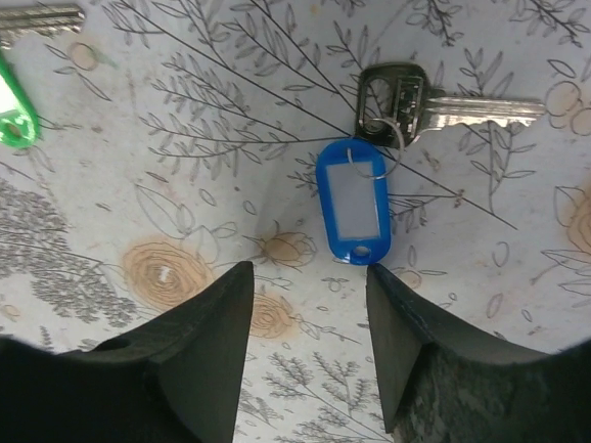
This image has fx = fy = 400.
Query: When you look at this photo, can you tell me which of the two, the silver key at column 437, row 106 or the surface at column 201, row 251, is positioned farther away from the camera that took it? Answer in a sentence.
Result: Between the silver key at column 437, row 106 and the surface at column 201, row 251, the more distant from the lens is the surface at column 201, row 251.
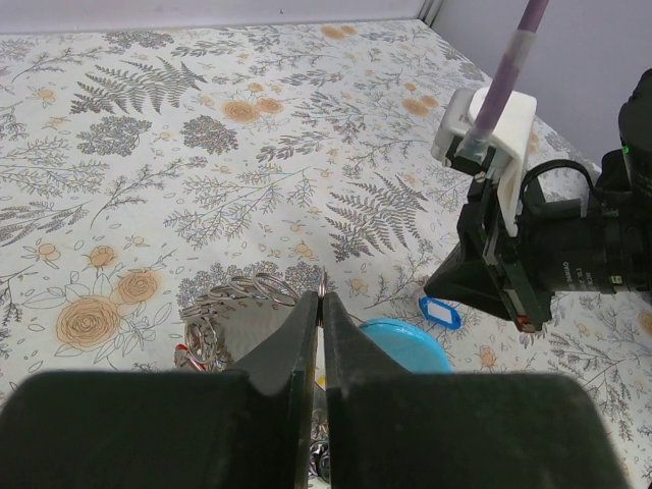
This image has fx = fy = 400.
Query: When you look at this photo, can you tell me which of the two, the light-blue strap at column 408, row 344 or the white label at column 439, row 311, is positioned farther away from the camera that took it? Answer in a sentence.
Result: Between the light-blue strap at column 408, row 344 and the white label at column 439, row 311, the more distant from the lens is the white label.
